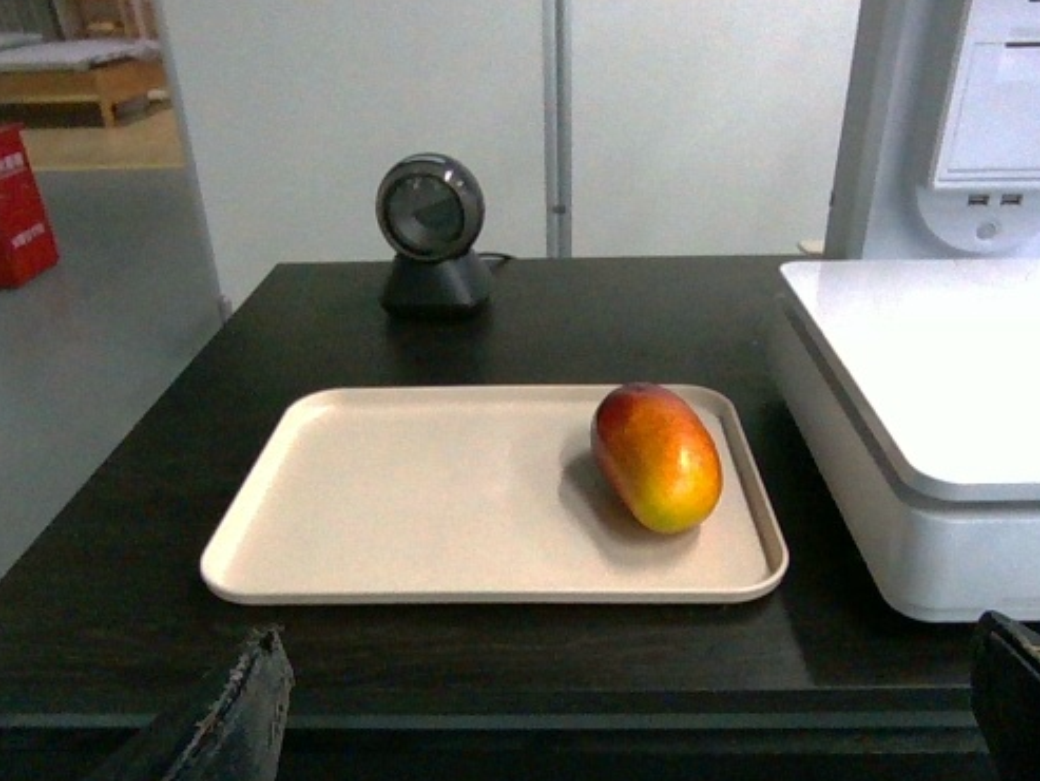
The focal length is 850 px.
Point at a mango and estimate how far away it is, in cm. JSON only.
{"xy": [652, 448], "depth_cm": 44.4}
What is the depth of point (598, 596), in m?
0.411
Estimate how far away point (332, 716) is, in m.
0.375
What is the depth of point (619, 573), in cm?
43.4
